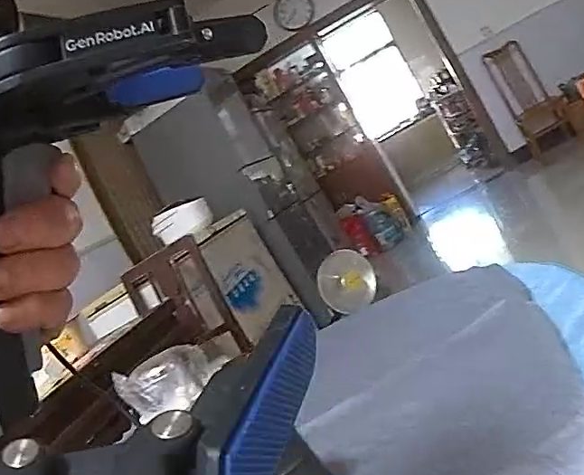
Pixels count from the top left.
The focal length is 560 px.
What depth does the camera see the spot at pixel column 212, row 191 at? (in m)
The depth is 3.427 m.

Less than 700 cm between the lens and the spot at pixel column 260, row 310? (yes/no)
yes

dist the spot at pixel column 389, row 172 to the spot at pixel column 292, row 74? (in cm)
Roughly 126.3 cm in a straight line.

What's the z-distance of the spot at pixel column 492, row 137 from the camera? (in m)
Approximately 4.581 m.

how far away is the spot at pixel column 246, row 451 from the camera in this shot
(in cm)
Maybe 8.8 cm.

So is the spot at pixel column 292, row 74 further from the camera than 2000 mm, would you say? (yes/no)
yes

